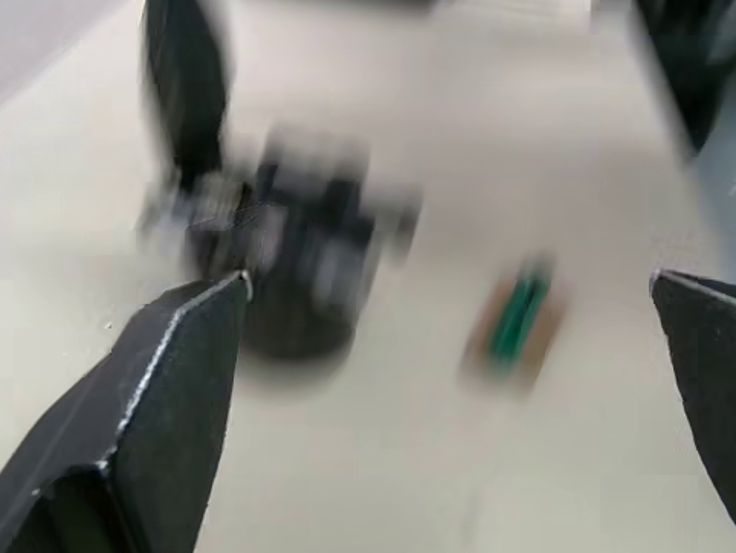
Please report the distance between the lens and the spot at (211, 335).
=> Approx. 86 millimetres
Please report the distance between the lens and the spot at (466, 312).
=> Approx. 232 millimetres
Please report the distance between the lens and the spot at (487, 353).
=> Approx. 219 millimetres
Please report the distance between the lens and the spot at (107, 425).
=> Approx. 62 millimetres
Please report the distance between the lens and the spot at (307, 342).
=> Approx. 208 millimetres
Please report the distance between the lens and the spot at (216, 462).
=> Approx. 88 millimetres
